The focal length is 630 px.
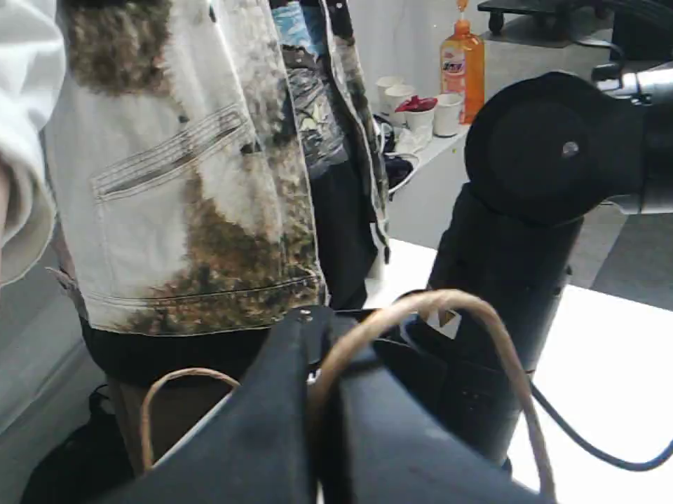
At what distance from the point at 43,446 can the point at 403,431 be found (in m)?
1.232

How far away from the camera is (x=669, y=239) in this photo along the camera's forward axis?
2192 mm

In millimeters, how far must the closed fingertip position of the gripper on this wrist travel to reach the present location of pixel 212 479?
57

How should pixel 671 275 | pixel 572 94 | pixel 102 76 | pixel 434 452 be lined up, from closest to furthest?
pixel 434 452
pixel 572 94
pixel 102 76
pixel 671 275

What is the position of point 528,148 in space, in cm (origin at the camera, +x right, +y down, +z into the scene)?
(8.5, -4.6, 28.4)

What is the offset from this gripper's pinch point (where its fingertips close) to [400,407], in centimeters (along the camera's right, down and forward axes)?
(1.3, -0.1, -3.6)

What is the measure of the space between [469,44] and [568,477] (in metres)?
1.170

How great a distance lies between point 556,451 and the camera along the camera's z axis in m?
0.581

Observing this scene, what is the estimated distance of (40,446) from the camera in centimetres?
113.4

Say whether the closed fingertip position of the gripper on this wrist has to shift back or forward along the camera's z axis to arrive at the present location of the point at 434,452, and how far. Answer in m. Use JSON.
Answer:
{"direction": "back", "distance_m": 0.048}

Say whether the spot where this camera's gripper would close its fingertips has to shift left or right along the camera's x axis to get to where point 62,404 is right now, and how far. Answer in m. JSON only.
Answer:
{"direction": "left", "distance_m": 0.494}

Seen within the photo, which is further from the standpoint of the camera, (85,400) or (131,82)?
(85,400)

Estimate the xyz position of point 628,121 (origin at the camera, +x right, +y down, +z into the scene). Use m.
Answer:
(0.122, -0.055, 0.270)

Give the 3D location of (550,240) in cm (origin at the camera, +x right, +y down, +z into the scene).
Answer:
(9.9, -0.6, 29.9)

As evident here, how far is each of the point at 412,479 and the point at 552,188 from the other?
9.35 inches

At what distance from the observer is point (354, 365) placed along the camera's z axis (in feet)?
0.323

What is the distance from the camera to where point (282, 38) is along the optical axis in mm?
569

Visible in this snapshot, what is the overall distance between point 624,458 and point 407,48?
1508 millimetres

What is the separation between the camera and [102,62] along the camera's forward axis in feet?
1.440

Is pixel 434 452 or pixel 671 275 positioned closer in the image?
pixel 434 452

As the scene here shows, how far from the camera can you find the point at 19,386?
1.061 m

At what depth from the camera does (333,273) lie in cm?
70.8

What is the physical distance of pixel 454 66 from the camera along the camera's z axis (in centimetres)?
153.6

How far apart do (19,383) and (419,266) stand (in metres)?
0.710

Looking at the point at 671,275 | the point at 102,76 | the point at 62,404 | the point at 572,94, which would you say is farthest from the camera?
the point at 671,275

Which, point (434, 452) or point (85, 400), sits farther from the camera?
point (85, 400)
